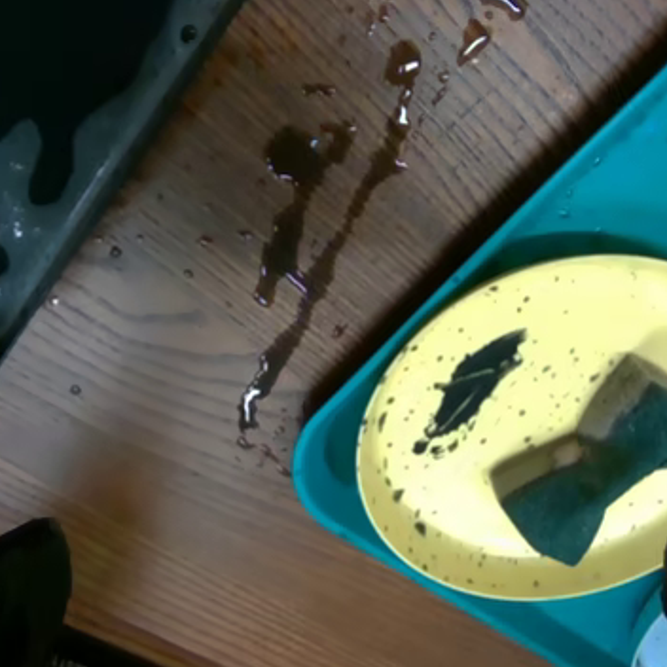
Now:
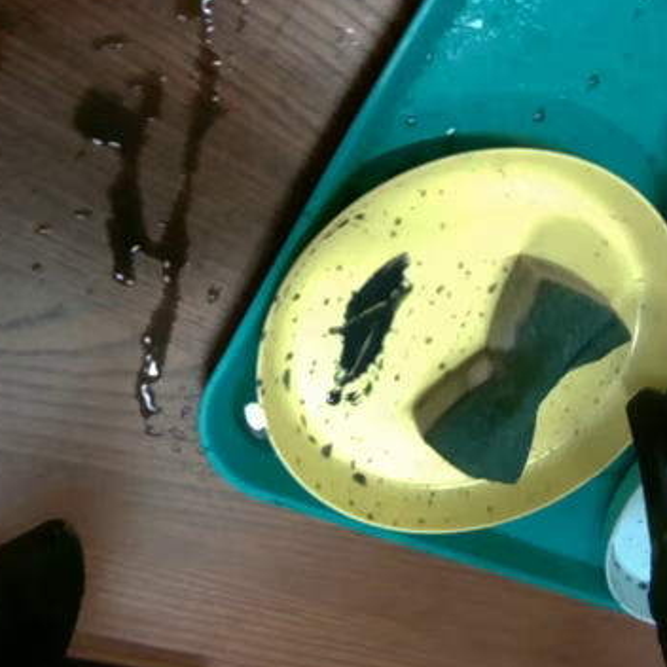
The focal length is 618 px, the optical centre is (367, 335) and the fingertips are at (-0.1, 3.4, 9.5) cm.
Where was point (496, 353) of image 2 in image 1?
[586, 440]
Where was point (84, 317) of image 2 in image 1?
[215, 326]
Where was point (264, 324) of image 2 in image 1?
[386, 370]
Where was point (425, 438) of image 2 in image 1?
[501, 505]
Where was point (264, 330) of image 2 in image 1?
[384, 375]
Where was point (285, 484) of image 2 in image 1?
[358, 520]
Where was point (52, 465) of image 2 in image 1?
[140, 454]
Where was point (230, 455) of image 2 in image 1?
[313, 482]
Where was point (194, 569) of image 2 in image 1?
[239, 580]
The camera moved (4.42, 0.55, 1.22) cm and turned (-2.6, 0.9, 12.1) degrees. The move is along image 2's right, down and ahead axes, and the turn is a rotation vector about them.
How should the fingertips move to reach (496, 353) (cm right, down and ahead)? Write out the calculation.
Same point in image 1: (586, 440)
Lens distortion: small
Without the rotation = (586, 440) rotated by (2.6, -0.9, -12.1) degrees = (588, 364)
Disparity in x = 588 - 496 = 92 px
Pixels from centre = 588 - 367 = 221 px
Depth = (focal length × move right - pixels from centre × move ahead) / disparity = (618 × 4.42 - 221 × 1.22) / 92 = (2731.56 - 269.62) / 92 = 2461.94 / 92 = 26.8 cm
Right of the camera = (x - centre x) × depth / focal length = (496 - 367) × 26.8 / 618 = 5.6 cm
Down from the camera = (y - centre y) × depth / focal length = (353 - 335) × 26.8 / 618 = 0.8 cm
Offset = (right, down, depth) - fingertips = (5.6, 0.8, 26.8) - (-0.1, 3.4, 9.5) = (5.7, -2.6, 17.3) cm
If I closed now, would that point be between the fingertips? no
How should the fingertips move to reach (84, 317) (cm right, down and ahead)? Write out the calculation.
Same point in image 1: (215, 326)
Lens distortion: small
Without the rotation = (215, 326) rotated by (2.6, -0.9, -12.1) degrees = (203, 331)
Disparity in x = 203 - 84 = 119 px
Pixels from centre = 203 - 367 = -164 px
Depth = (focal length × move right - pixels from centre × move ahead) / disparity = (618 × 4.42 - (-164) × 1.22) / 119 = (2731.56 - (-200.08)) / 119 = 2931.64 / 119 = 24.6 cm
Right of the camera = (x - centre x) × depth / focal length = (84 - 367) × 24.6 / 618 = -11.3 cm
Down from the camera = (y - centre y) × depth / focal length = (317 - 335) × 24.6 / 618 = -0.7 cm
Offset = (right, down, depth) - fingertips = (-11.3, -0.7, 24.6) - (-0.1, 3.4, 9.5) = (-11.2, -4.1, 15.1) cm
If I closed now, would that point be between the fingertips? no
